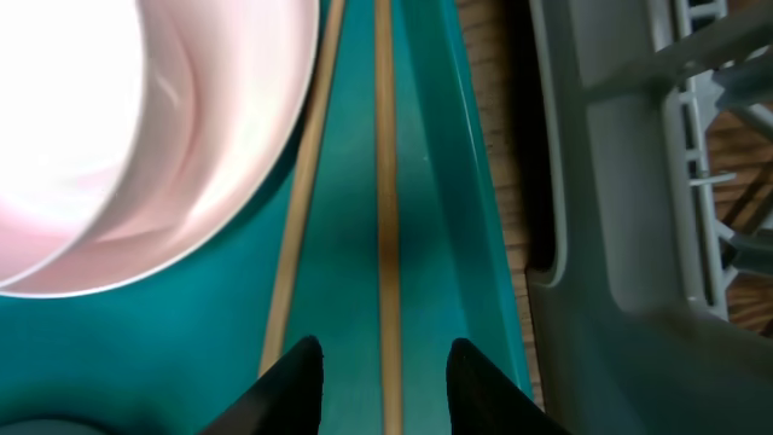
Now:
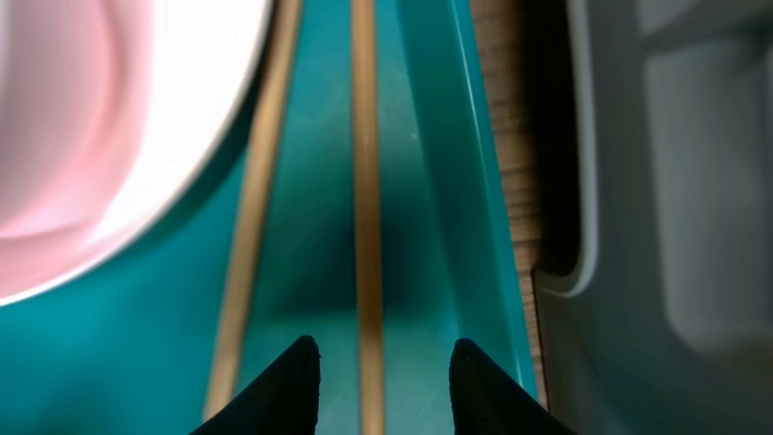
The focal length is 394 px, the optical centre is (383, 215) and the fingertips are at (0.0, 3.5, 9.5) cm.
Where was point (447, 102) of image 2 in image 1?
[450, 132]
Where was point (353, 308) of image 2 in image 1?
[376, 306]
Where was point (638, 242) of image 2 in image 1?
[591, 240]
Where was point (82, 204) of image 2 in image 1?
[170, 210]
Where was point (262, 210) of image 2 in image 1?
[304, 215]
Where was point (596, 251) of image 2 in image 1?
[565, 252]
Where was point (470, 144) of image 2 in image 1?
[470, 168]
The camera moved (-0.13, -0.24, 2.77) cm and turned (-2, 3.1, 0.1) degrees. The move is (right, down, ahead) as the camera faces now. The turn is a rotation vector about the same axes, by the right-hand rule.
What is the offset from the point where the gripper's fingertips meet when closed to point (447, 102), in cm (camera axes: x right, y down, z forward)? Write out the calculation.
In image 1: (450, 132)
Lens distortion: small
With the camera's turn undone = (450, 132) rotated by (2, -3.1, -0.1) degrees = (429, 118)
Parallax in x = 429 - 447 = -18 px
Pixels from centre = 429 - 383 = 46 px
Depth = (focal length · move right - pixels from centre · move ahead) / parallax = (394 · (-0.13) - 46 · 2.77) / (-18) = (-51.22 - 127.42) / (-18) = -178.64 / (-18) = 9.9 cm
Right of the camera = (x - centre x) · depth / focal length = (447 - 383) · 9.9 / 394 = 1.6 cm
Down from the camera = (y - centre y) · depth / focal length = (102 - 215) · 9.9 / 394 = -2.8 cm
From the fingertips = (right, down, depth) - fingertips = (1.6, -2.8, 9.9) - (0.0, 3.5, 9.5) = (1.6, -6.3, 0.4) cm
Between the fingers? no
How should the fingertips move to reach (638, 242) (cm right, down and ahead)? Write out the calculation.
In image 1: (591, 240)
Lens distortion: small
With the camera's turn undone = (591, 240) rotated by (2, -3.1, -0.1) degrees = (564, 225)
Parallax in x = 564 - 638 = -74 px
Pixels from centre = 564 - 383 = 181 px
Depth = (focal length · move right - pixels from centre · move ahead) / parallax = (394 · (-0.13) - 181 · 2.77) / (-74) = (-51.22 - 501.37) / (-74) = -552.59 / (-74) = 7.5 cm
Right of the camera = (x - centre x) · depth / focal length = (638 - 383) · 7.5 / 394 = 4.9 cm
Down from the camera = (y - centre y) · depth / focal length = (242 - 215) · 7.5 / 394 = 0.5 cm
From the fingertips = (right, down, depth) - fingertips = (4.9, 0.5, 7.5) - (0.0, 3.5, 9.5) = (4.9, -3.0, -2.0) cm
Between the fingers? no
